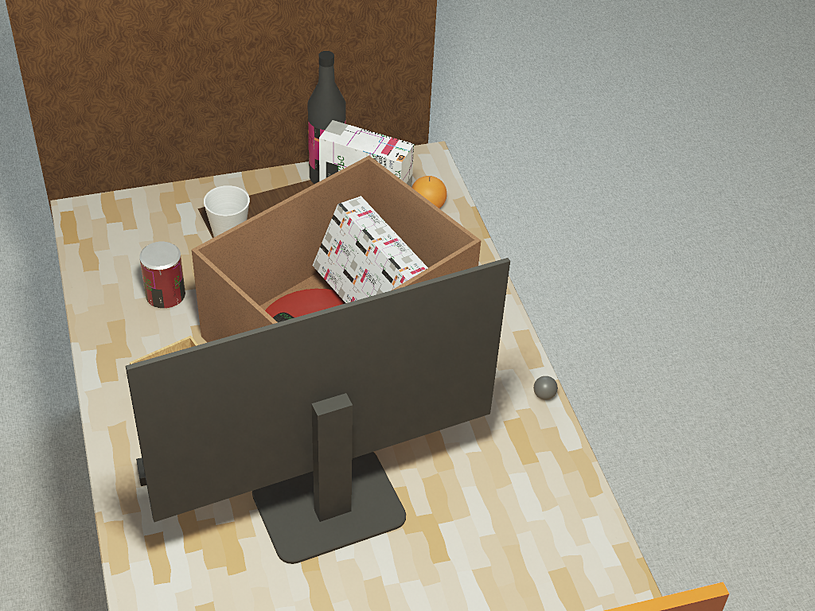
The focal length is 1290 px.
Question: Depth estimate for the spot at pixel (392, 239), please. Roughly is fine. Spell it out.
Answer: Two hundred twenty-nine centimetres.

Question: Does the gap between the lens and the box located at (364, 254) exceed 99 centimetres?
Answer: Yes.

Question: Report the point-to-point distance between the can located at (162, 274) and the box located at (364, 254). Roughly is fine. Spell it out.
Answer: Thirty-seven centimetres.

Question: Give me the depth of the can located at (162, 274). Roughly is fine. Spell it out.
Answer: Two hundred thirty-four centimetres.

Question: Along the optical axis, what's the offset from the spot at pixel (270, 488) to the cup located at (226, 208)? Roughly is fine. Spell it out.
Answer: Forty-three centimetres.

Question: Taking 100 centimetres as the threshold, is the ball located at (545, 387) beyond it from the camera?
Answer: Yes.

